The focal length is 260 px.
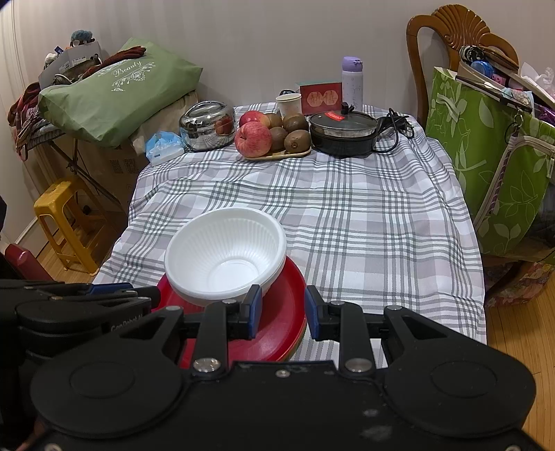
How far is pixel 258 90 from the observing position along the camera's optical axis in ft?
2.94

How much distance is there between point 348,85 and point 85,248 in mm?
1445

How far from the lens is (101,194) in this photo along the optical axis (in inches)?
48.32

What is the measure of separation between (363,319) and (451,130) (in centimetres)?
56.9

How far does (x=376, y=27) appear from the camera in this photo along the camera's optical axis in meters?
0.64

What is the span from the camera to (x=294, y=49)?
2.492 feet

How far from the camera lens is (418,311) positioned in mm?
279

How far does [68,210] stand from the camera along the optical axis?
4.604ft

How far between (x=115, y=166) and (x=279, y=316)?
88.1cm

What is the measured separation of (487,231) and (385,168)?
27.6 centimetres

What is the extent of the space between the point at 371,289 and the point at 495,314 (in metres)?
0.95

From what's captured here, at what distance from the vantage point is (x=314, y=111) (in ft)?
2.58

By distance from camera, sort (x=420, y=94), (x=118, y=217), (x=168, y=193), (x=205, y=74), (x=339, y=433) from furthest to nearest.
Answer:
(x=118, y=217) > (x=205, y=74) > (x=420, y=94) > (x=168, y=193) > (x=339, y=433)

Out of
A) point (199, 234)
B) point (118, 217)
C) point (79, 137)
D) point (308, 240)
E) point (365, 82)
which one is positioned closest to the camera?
point (199, 234)

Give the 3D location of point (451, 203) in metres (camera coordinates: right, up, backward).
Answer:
(0.307, 0.045, -0.406)

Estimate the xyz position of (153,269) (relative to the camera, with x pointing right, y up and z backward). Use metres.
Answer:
(-0.209, -0.066, -0.371)

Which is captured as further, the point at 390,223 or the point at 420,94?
the point at 420,94

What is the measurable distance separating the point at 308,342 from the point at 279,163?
0.36 meters

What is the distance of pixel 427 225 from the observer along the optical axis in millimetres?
361

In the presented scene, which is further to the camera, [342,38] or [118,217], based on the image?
[118,217]

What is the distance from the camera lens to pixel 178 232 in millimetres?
287

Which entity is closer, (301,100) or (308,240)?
(308,240)

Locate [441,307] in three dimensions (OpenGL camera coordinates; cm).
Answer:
(19.4, -9.9, -26.8)
